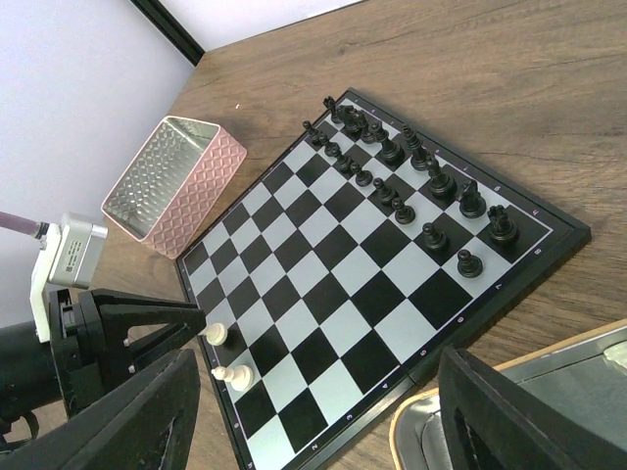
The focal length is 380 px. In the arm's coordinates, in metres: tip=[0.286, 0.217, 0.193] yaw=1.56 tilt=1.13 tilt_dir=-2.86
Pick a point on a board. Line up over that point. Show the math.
Board: at (340, 310)
Where the gripper would land: (472, 443)
Offset right in the image ≈ -0.076 m
Offset up in the image ≈ 0.094 m
Image right, in the arm's axes = (cos(yaw), sin(yaw)) = (cos(1.56), sin(1.56)) = (0.011, 1.000)
Image up, in the arm's axes = (-sin(yaw), cos(yaw)) = (-1.000, 0.011)
Move = offset right * image right + offset up * image up = -0.076 * (0.011, 1.000) + 0.094 * (-1.000, 0.011) = (-0.095, -0.075) m
Goal = tip + move = (0.286, 0.217) + (-0.095, -0.075) = (0.191, 0.142) m
Distance to move = sqrt((-0.095)^2 + (-0.075)^2) = 0.121 m
Lined up to begin with (within 0.02 m)? 0.121 >= 0.02, so no
